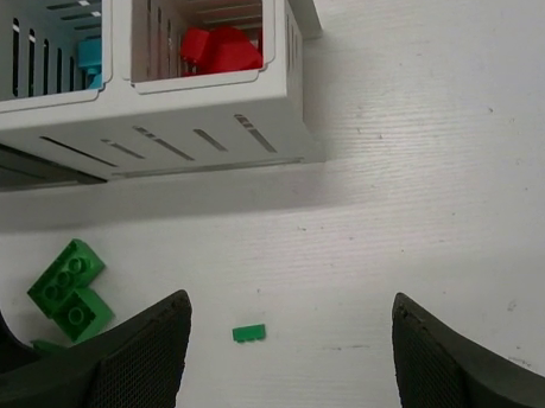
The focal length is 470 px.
The vertical direction in the picture that takes the white bin at (x=154, y=121) to the long green plastic brick at (x=77, y=266) is down.
As seen in the photo, from the gripper the long green plastic brick at (x=77, y=266) is off to the left.
Relative to the gripper, the small green brick at (x=252, y=333) is on the left.
To align with the gripper, the white bin at (x=154, y=121) must be shifted in the image frame to the right.
Camera depth of the long green plastic brick at (x=77, y=266) relative to the white bin at (x=154, y=121): farther.
the on-screen vertical direction for getting the white bin at (x=154, y=121) to the small green brick at (x=252, y=333) is down
